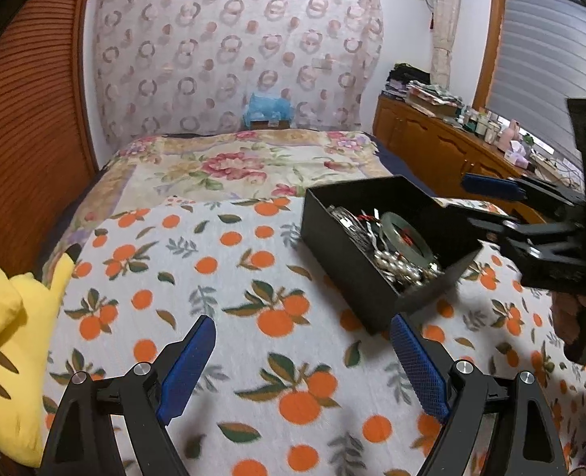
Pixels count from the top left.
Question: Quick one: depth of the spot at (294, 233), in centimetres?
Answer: Estimated at 25.6 cm.

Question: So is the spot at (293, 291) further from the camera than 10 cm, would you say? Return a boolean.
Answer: true

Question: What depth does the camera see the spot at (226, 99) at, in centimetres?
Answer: 167.8 cm.

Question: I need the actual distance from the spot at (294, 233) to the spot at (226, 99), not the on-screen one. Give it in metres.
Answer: It comes to 1.863 m.

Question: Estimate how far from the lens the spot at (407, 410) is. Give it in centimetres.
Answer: 12.9 cm, roughly.

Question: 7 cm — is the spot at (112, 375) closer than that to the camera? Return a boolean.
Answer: false

